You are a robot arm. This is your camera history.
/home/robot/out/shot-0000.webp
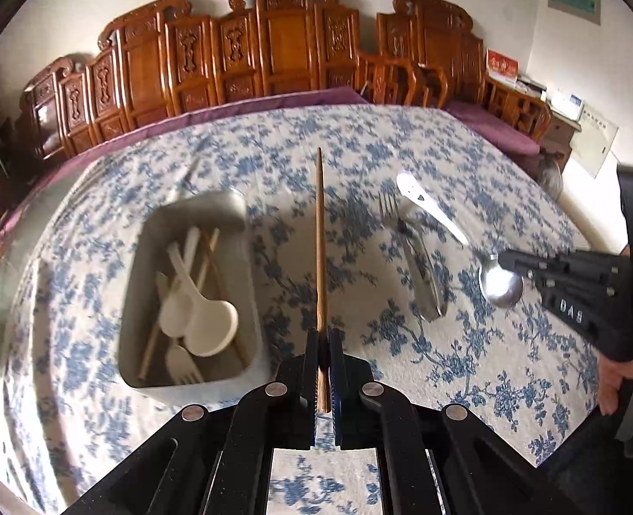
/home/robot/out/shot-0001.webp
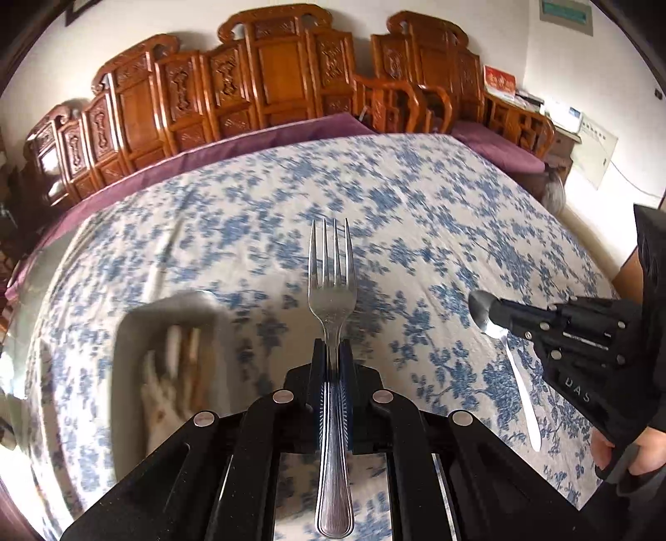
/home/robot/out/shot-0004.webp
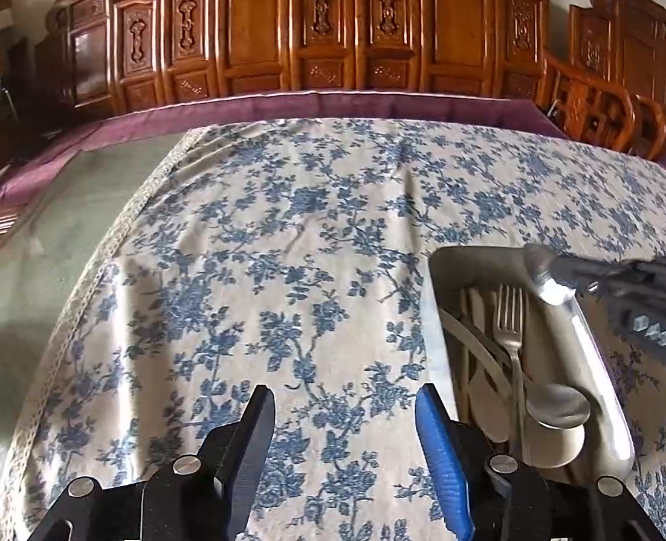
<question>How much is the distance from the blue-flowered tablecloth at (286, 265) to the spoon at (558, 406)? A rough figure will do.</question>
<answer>Roughly 11 inches in a straight line.</answer>
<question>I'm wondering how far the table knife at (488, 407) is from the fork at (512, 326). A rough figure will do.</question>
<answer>Looks like 3 inches.</answer>
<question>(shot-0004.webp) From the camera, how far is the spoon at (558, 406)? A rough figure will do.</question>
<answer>Roughly 8 inches from the viewpoint.</answer>
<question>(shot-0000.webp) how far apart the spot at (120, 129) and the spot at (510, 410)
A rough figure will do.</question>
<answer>65 inches or so.</answer>
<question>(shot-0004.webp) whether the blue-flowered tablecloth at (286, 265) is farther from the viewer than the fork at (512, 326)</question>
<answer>yes</answer>
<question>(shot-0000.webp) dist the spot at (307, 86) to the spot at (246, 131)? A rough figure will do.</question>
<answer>approx 32 inches</answer>
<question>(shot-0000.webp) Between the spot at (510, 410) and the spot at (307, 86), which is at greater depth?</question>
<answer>The spot at (307, 86).</answer>
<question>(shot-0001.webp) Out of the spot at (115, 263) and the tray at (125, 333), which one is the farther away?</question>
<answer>The spot at (115, 263) is the more distant one.</answer>
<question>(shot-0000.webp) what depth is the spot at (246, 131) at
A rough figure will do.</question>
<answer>Estimated at 21 inches.</answer>
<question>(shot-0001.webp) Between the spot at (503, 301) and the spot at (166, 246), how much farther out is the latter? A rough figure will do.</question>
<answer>The gap is 7 inches.</answer>
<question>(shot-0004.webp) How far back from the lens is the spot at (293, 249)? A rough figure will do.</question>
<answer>Looks like 15 inches.</answer>
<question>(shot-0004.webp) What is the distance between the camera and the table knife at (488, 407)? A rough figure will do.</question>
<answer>I'd estimate 9 inches.</answer>
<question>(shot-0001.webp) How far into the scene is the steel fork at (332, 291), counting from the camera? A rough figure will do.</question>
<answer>6 inches or so.</answer>
